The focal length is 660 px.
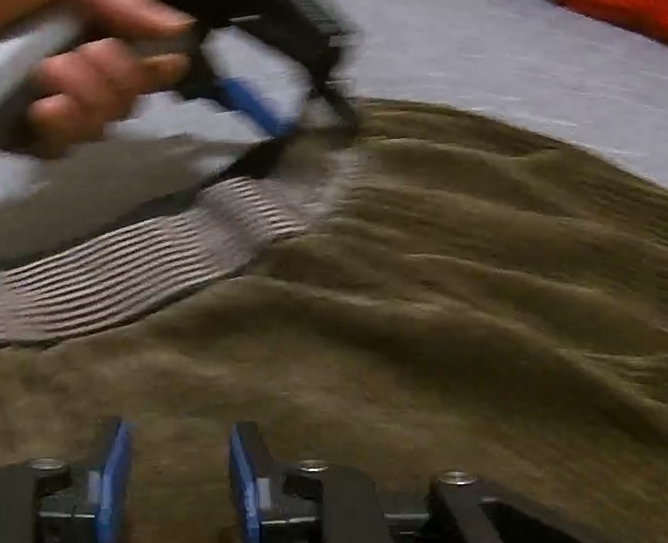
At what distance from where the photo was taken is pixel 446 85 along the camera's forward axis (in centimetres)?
57.4

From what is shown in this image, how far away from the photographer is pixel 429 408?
0.26m

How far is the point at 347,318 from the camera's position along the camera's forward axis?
0.28 meters

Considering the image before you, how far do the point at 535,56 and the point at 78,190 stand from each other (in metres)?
0.52

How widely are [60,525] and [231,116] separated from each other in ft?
1.39

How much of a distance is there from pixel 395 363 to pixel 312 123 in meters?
0.16

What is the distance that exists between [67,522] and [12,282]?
24.5 cm

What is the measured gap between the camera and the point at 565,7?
2.899 feet

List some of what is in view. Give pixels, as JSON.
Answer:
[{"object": "pants", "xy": [499, 323]}]

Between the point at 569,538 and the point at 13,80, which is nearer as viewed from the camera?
the point at 569,538

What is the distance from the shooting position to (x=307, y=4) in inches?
11.39

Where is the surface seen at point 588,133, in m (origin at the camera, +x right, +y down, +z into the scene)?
(0.226, -0.118, 0.543)

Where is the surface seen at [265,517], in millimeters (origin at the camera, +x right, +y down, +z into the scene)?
(-9, 35, 90)

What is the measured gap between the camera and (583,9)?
846 millimetres

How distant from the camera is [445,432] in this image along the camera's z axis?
0.812ft

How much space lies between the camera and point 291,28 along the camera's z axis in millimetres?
296
